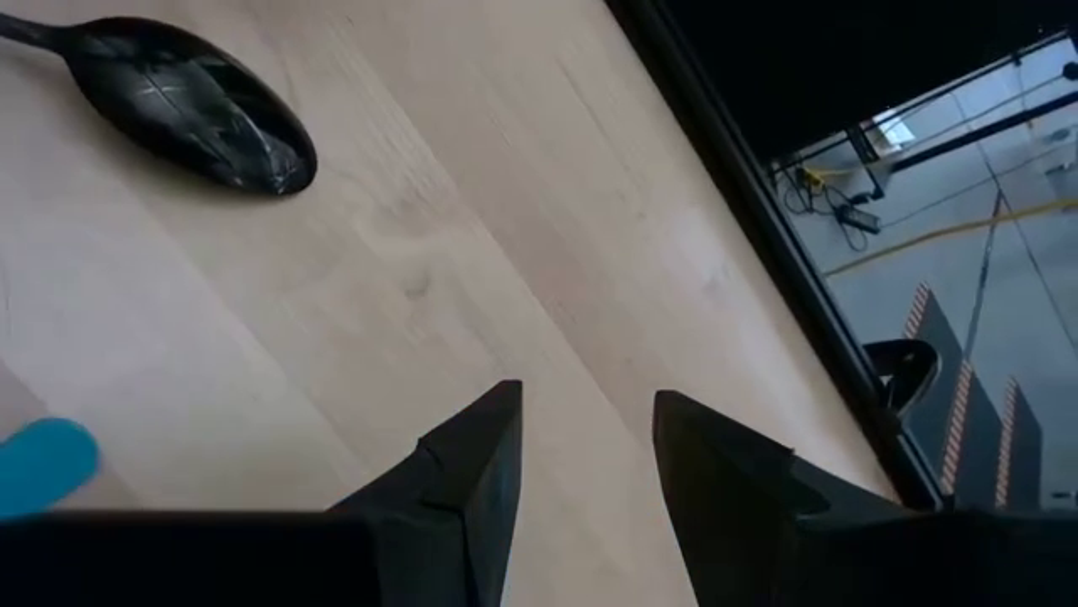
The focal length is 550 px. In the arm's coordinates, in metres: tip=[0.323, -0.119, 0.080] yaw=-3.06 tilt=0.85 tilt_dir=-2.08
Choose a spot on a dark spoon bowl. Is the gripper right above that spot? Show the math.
Dark spoon bowl: pixel (199, 103)
Spot straight below the gripper: (425, 433)
Offset right in the picture: about -0.081 m
Offset up in the picture: about 0.087 m
Picture right, in the arm's axes = (cos(yaw), sin(yaw)) = (cos(-3.06), sin(-3.06)) = (-0.997, -0.082)
Picture up, in the arm's axes = (-sin(yaw), cos(yaw)) = (0.082, -0.997)
Move = offset right * picture right + offset up * picture up = -0.081 * (-0.997, -0.082) + 0.087 * (0.082, -0.997) = (0.088, -0.080) m
New position = tip + move = (0.323, -0.119) + (0.088, -0.080) = (0.411, -0.199) m
Distance to move = sqrt(0.088^2 + (-0.080)^2) = 0.119 m
Lined up (within 0.02 m)? 0.119 >= 0.02, so no
